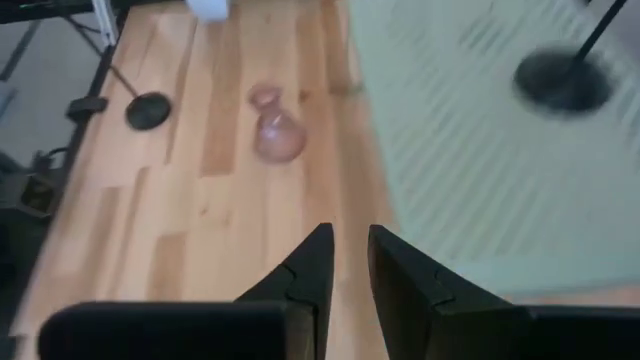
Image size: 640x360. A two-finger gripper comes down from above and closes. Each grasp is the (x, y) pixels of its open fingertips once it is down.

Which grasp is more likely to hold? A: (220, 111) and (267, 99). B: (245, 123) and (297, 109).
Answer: B

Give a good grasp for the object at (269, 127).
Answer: [[245, 119], [295, 113]]

